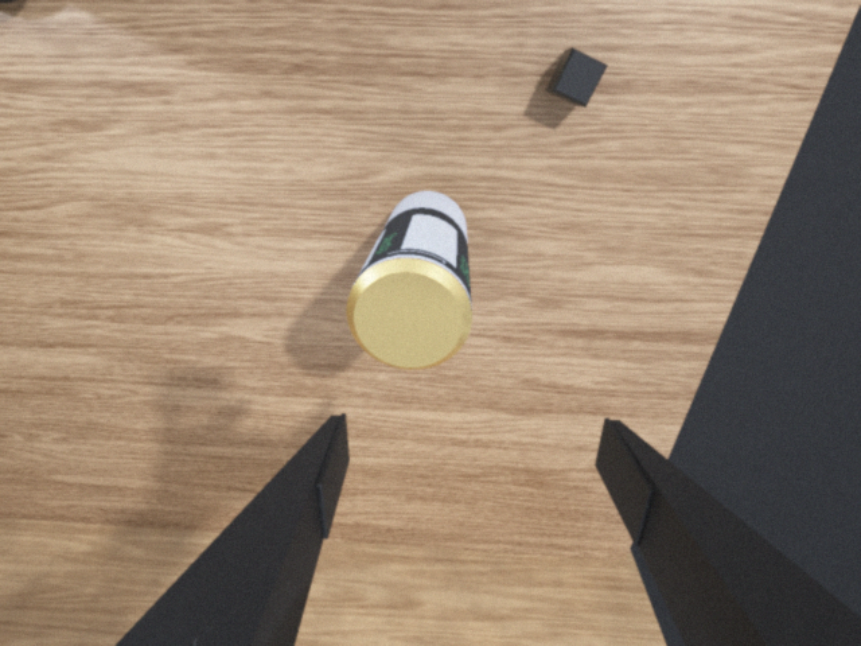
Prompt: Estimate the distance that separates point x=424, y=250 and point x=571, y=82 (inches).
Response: 5.4

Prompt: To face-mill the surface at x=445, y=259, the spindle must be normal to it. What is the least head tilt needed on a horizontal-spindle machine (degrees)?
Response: 0

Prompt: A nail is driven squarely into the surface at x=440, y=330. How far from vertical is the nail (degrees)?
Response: 0

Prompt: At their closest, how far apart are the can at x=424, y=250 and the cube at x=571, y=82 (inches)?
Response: 3.2

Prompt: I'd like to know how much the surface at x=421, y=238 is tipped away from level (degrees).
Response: 90

